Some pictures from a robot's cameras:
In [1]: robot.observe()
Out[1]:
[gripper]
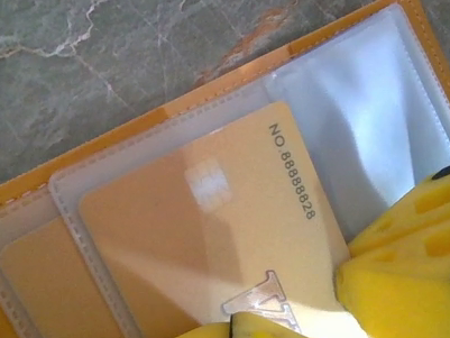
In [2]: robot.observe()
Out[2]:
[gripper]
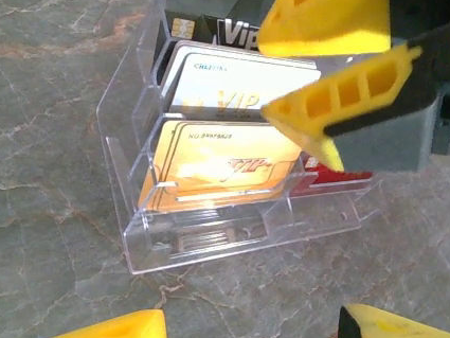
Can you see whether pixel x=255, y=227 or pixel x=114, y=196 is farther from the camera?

pixel x=255, y=227

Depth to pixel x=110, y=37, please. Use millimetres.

288

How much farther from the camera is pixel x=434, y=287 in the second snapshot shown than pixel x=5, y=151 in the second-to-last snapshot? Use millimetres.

267

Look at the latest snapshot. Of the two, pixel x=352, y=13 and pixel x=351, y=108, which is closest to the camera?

pixel x=351, y=108

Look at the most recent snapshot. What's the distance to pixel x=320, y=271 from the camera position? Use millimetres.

295

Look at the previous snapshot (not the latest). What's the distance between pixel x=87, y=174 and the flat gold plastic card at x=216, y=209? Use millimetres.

29

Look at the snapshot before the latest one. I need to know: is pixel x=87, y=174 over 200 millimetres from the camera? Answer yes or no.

no

